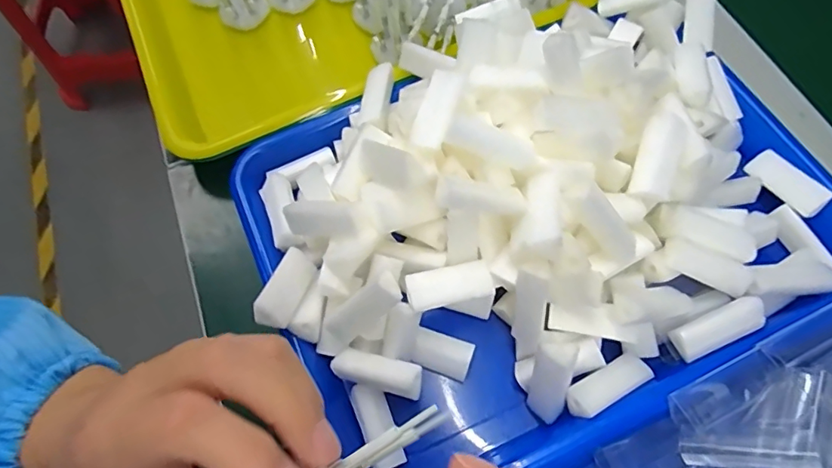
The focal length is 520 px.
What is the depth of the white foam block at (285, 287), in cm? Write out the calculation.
Edges: (304, 252), (258, 324)
True size ≈ 4.7 cm
Size in the image = √((304 − 258)² + (324 − 252)²) = 85 px
Depth = focal length × true size ÷ size in the image = 520 × 4.7 ÷ 85 = 28.8 cm
